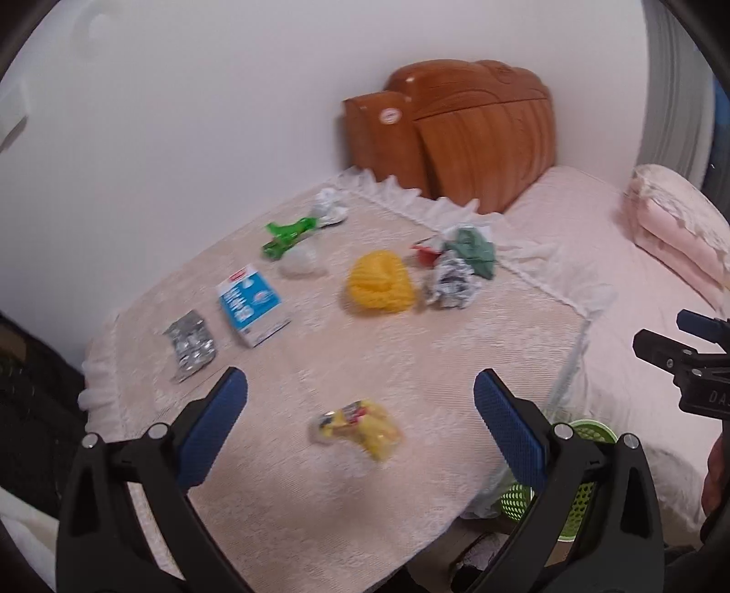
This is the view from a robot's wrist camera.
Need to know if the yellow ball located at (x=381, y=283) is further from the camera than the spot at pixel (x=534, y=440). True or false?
true
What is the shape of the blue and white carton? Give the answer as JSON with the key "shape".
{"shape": "rectangular box"}
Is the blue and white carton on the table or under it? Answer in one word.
On
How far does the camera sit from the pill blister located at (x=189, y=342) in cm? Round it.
34 cm
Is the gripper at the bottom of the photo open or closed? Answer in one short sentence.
The gripper is open.
